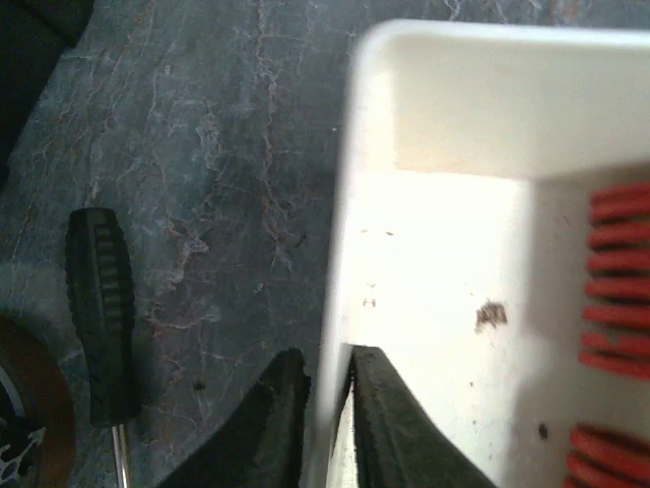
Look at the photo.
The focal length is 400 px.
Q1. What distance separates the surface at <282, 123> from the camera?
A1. 14.6 centimetres

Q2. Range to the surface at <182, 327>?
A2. 14.3 centimetres

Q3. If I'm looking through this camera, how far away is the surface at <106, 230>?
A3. 13.4 centimetres

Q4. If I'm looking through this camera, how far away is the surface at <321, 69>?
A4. 14.6 centimetres

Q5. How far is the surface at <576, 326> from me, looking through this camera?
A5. 13.9 centimetres

